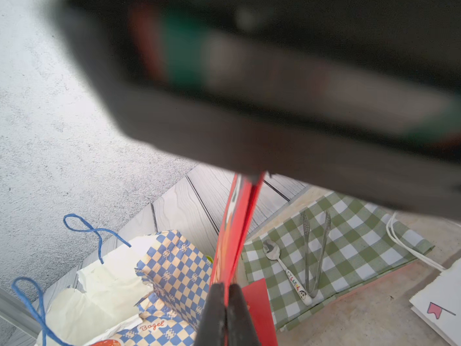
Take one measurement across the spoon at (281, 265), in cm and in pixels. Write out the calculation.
True span ≈ 14.9 cm
Opposite edges: (265, 240), (306, 305)
Span in pixels = √((306 − 265)² + (305 − 240)²) = 77 px
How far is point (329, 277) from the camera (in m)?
0.382
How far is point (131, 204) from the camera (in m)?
0.613
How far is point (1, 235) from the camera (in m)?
0.520
